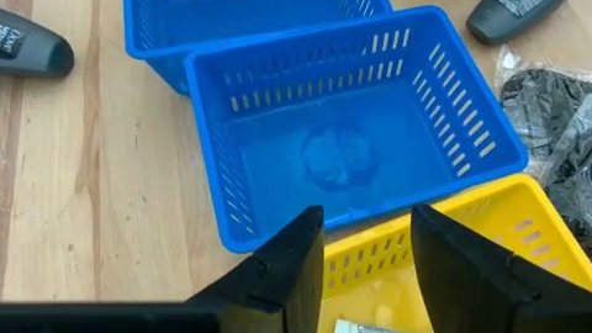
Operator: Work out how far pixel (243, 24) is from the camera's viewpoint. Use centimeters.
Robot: about 29.7 centimeters
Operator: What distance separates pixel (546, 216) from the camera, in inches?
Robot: about 6.9 inches
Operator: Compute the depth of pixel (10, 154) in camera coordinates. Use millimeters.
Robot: about 254 millimeters
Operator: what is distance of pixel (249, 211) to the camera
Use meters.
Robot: about 0.233 meters
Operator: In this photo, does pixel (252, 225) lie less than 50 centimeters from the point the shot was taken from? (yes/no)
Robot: yes
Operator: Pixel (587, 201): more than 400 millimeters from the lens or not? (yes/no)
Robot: no
